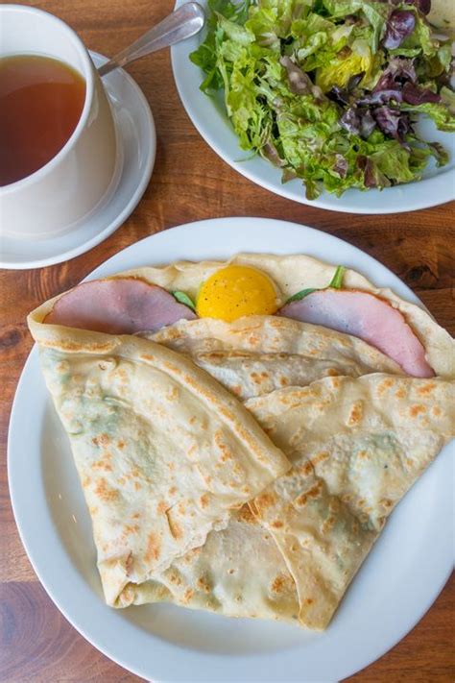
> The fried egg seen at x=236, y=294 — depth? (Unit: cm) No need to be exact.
Close to 60 centimetres.
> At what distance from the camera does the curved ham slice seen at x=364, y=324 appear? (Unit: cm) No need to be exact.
I'd say 61 centimetres.
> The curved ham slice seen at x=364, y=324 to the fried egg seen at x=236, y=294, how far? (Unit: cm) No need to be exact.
Around 7 centimetres.
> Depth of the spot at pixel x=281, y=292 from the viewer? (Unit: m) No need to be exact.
The spot at pixel x=281, y=292 sits about 0.62 metres away.
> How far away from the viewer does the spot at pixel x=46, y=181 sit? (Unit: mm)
Maybe 552 millimetres.
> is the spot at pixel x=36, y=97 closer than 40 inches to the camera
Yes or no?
yes
